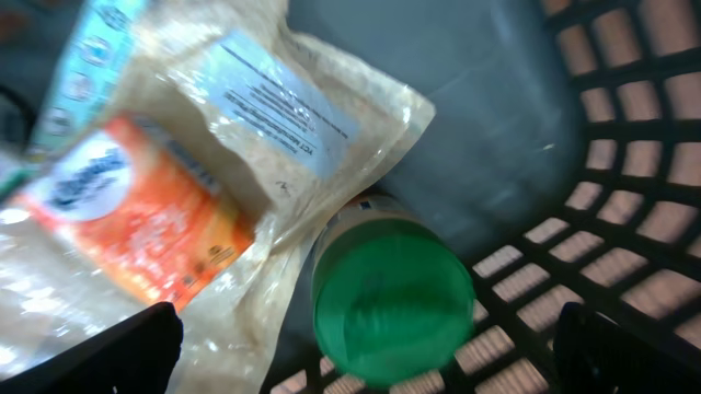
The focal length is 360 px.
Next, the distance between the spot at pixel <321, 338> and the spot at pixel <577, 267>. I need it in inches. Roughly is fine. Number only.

5

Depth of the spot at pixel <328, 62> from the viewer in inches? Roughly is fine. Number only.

8

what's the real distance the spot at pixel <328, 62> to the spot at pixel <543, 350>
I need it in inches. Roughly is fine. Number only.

6

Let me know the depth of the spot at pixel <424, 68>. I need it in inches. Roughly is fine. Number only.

8

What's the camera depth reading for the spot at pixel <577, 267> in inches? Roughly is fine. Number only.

7

